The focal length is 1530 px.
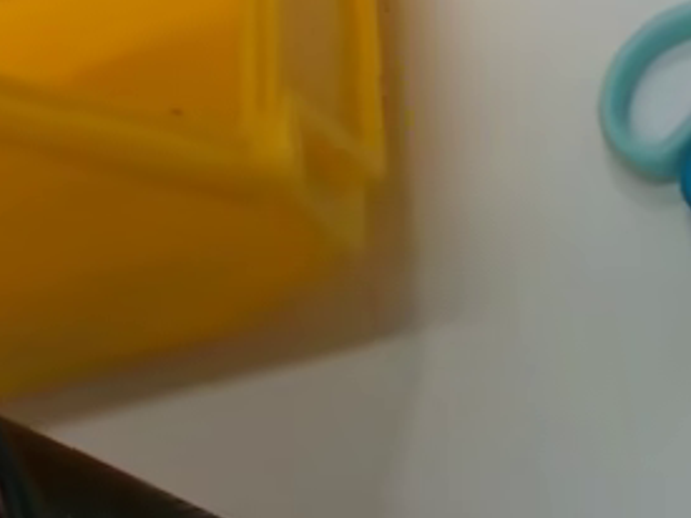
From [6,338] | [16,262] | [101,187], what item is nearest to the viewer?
[101,187]

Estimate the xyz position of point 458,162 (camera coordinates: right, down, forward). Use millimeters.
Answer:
(22, -19, 295)

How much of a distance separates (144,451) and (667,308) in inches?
4.32

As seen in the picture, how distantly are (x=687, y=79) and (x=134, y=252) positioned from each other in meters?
0.103

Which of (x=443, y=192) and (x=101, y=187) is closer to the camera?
(x=101, y=187)

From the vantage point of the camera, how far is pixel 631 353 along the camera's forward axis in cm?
25.8

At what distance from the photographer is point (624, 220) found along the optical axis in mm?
270

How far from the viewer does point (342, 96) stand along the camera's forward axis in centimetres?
26.2

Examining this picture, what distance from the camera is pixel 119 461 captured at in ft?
1.010

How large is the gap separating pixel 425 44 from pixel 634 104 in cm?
5.2

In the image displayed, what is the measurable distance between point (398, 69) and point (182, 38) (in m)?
0.059

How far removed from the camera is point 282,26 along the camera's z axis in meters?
0.248

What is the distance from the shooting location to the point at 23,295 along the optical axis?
0.273 metres

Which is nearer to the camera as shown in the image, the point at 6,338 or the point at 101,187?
the point at 101,187

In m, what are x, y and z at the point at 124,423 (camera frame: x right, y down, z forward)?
(-0.045, 0.033, 0.311)

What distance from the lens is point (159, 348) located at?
30.5 cm

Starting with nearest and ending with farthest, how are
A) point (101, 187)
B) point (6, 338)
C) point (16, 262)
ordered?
point (101, 187) → point (16, 262) → point (6, 338)

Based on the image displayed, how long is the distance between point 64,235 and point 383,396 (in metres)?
0.068

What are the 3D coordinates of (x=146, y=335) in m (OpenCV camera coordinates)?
(-0.038, 0.015, 0.296)

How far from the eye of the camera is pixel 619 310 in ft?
0.864

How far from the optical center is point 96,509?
0.624ft

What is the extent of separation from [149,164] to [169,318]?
68mm
